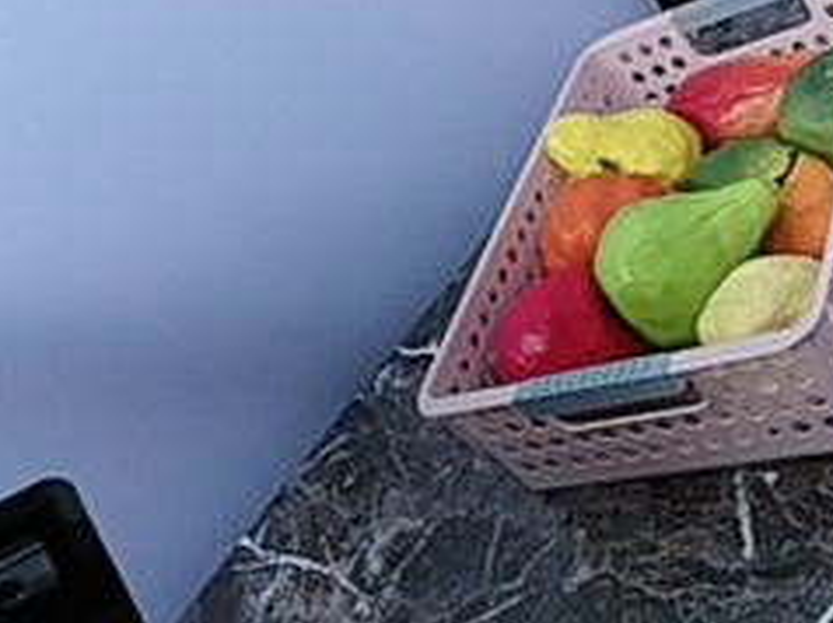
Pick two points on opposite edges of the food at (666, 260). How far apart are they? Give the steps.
Physical size ≈ 6.9 cm
Edge pixels: (627, 316), (715, 190)
Size in the image = √((715 - 627)² + (316 - 190)²) = 154 px
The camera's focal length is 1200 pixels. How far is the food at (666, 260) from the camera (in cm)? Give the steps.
Distance from the camera = focal length × physical size / size in the image = 1200 × 6.9 / 154 = 53.8 cm
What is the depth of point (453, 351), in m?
0.573
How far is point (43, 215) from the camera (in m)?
0.673
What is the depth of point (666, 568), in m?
0.520
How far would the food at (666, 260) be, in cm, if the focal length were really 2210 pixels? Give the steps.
Distance from the camera = focal length × physical size / size in the image = 2210 × 6.9 / 154 = 99.0 cm
